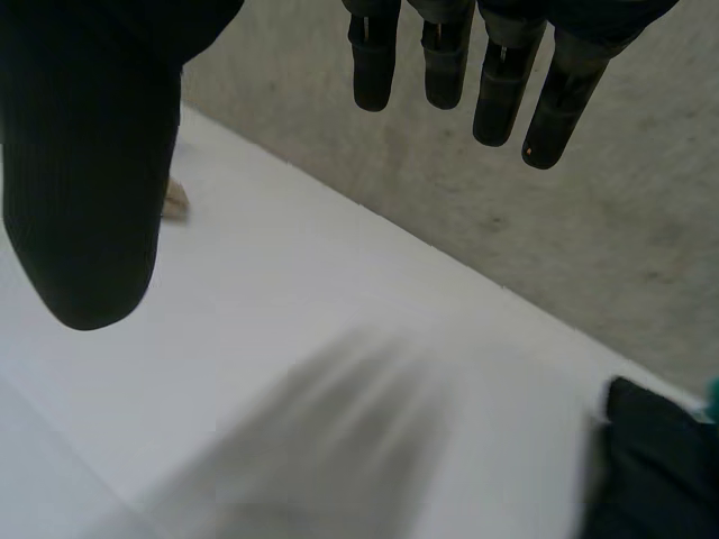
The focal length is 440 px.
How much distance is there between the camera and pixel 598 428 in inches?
14.33

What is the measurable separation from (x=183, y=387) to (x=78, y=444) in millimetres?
54

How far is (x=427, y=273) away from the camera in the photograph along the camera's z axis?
0.53 metres

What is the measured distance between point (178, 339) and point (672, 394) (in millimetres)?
564

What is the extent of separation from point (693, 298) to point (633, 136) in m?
0.21

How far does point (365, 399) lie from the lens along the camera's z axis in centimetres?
27.5

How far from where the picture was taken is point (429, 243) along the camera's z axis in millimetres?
661

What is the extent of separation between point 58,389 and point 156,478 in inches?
2.46

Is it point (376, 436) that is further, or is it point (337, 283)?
point (337, 283)

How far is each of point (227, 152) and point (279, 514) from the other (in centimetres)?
54.0

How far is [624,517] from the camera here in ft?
0.64

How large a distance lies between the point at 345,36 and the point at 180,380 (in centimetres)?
59.2

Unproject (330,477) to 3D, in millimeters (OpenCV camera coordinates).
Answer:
(-12, 103, 213)

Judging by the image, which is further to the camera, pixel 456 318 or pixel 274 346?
pixel 456 318

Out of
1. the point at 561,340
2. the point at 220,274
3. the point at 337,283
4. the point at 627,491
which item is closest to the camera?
the point at 627,491

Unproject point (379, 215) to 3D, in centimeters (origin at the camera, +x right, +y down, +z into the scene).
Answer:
(3.6, -7.9, 68.7)

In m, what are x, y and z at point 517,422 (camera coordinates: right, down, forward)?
(0.118, 0.115, 0.322)

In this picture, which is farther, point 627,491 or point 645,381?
point 645,381

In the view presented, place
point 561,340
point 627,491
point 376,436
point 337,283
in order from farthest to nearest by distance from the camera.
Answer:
point 561,340 → point 337,283 → point 376,436 → point 627,491

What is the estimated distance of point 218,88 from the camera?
773 millimetres

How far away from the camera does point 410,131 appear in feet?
2.11

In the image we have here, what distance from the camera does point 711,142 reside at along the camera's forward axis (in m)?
0.49

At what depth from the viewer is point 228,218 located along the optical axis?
42.9cm
